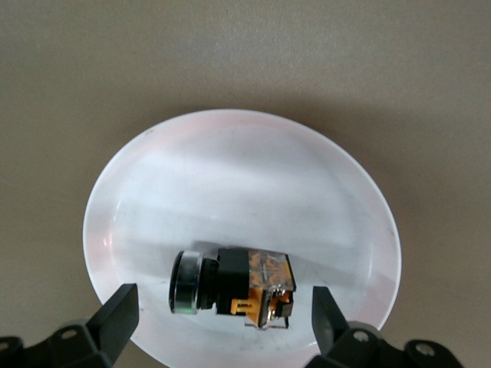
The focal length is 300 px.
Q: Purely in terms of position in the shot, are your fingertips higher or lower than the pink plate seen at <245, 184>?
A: lower
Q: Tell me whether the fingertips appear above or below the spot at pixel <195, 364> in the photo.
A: above
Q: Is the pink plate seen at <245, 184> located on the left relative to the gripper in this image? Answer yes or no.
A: no
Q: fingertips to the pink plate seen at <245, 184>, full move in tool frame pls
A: right: 10mm, up: 59mm, forward: 16mm
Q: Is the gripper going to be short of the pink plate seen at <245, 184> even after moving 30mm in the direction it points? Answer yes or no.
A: no
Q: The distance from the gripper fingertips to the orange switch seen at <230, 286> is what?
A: approx 11mm
